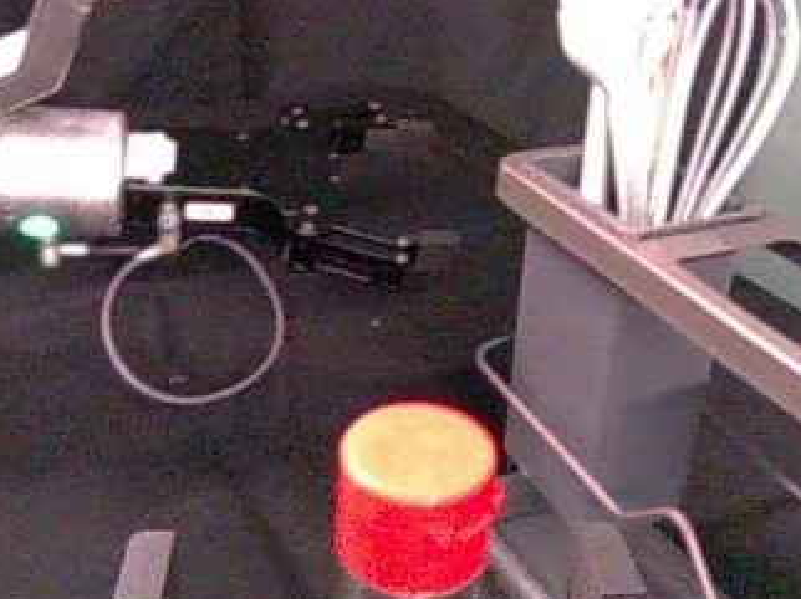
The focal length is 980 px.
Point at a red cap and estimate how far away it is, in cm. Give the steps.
Pixel: (416, 463)
Endpoints: (417, 403), (417, 597)
Apparent size = 597 - 403 = 194 px
Real size: about 3.6 cm
Depth = focal length * real size / apparent size = 980 * 3.6 / 194 = 18.2 cm
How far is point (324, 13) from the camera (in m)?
0.896
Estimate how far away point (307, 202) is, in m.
0.436
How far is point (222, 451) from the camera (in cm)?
44.7
